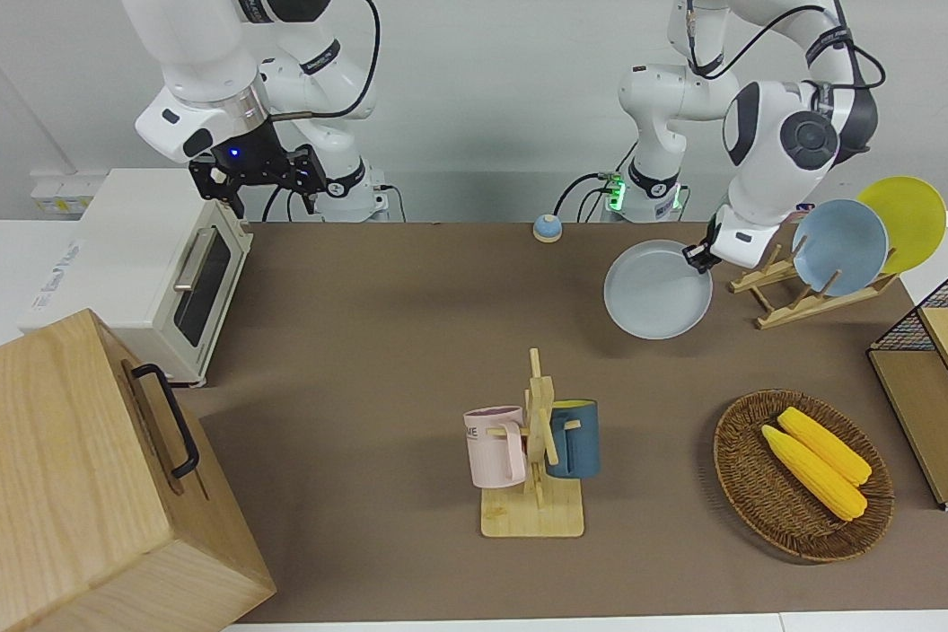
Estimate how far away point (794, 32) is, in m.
0.78
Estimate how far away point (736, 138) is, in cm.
71.8
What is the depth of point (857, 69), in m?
0.72
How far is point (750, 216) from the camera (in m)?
0.74
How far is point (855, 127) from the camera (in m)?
0.70
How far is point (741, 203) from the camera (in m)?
0.74
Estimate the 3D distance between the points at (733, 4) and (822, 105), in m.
0.22
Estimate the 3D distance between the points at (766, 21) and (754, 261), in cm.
35.1
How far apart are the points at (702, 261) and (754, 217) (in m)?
0.19
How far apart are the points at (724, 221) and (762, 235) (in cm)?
5.5
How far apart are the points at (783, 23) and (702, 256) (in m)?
0.35
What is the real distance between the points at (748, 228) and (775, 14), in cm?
30.7
